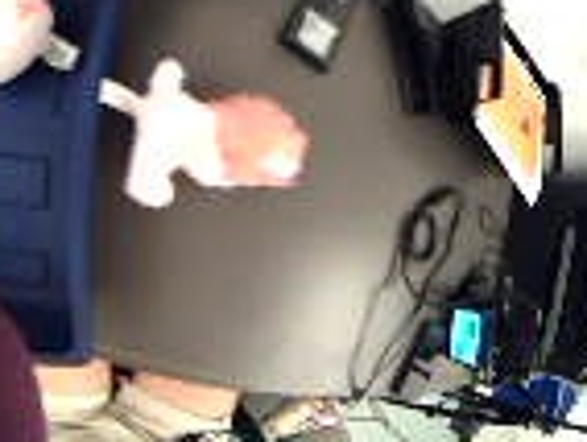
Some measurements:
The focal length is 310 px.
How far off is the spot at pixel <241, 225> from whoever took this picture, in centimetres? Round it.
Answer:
About 38 centimetres.
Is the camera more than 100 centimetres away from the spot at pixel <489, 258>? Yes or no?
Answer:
No.
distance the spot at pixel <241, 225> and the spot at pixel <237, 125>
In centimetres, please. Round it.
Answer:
That's roughly 14 centimetres.
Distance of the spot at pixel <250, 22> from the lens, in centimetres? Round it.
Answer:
Looks like 35 centimetres.
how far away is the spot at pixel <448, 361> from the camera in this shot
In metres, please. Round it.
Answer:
The depth is 0.64 metres.
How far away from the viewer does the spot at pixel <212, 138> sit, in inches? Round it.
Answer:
Somewhere near 10 inches.
